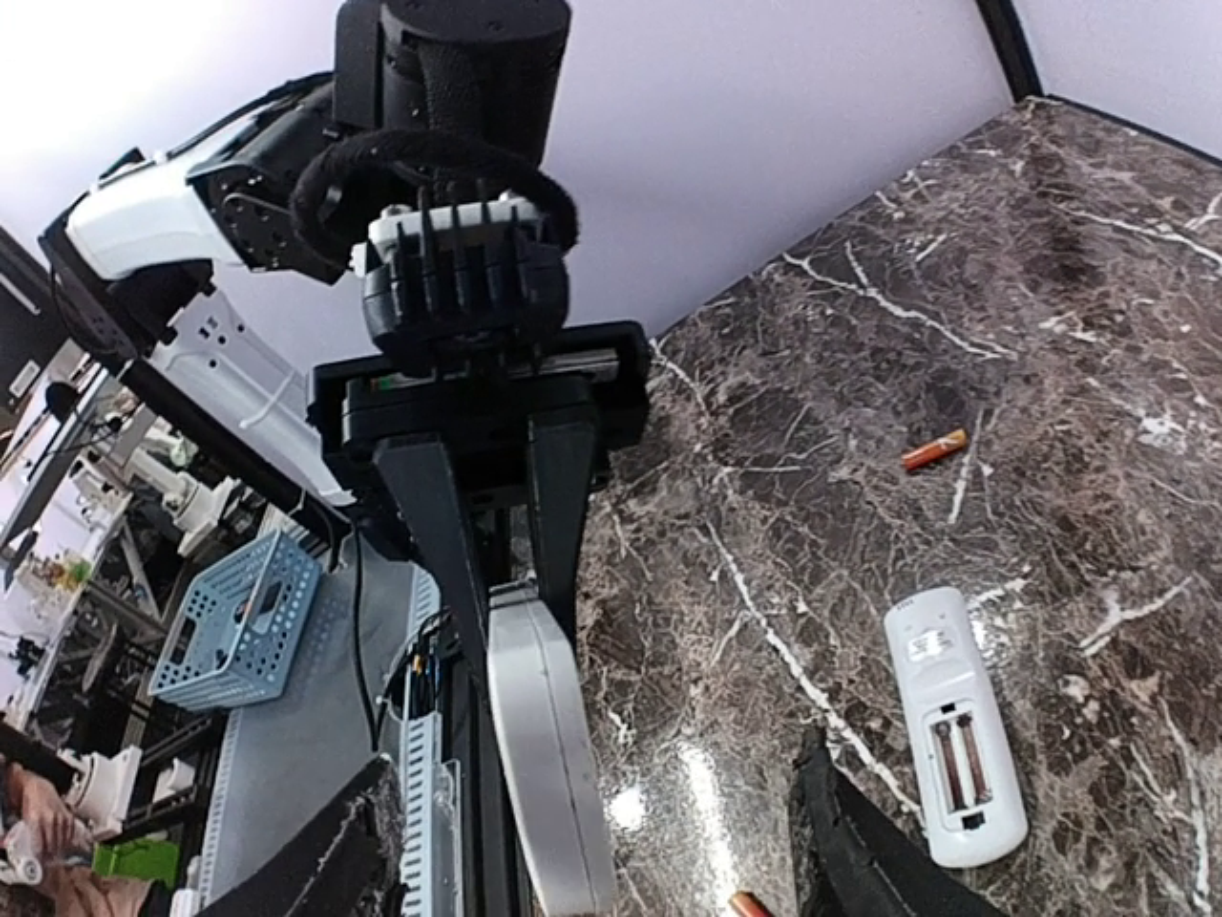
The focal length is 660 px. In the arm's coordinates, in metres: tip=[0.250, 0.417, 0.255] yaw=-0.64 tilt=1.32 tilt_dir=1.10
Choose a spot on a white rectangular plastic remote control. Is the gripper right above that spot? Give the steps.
White rectangular plastic remote control: pixel (957, 734)
Where the gripper would land: (892, 899)
Error right in the picture ~ 0.049 m
Error up in the picture ~ 0.065 m
Picture right, in the arm's axes = (cos(yaw), sin(yaw)) = (cos(-0.64), sin(-0.64)) = (0.802, -0.597)
Picture up, in the arm's axes = (-sin(yaw), cos(yaw)) = (0.597, 0.802)
Move = error right * picture right + error up * picture up = 0.049 * (0.802, -0.597) + 0.065 * (0.597, 0.802) = (0.078, 0.023) m
Goal = tip + move = (0.250, 0.417) + (0.078, 0.023) = (0.328, 0.440) m
Length of the move = sqrt(0.078**2 + 0.023**2) = 0.081 m
Lined up (within 0.02 m)? 0.081 >= 0.02, so no
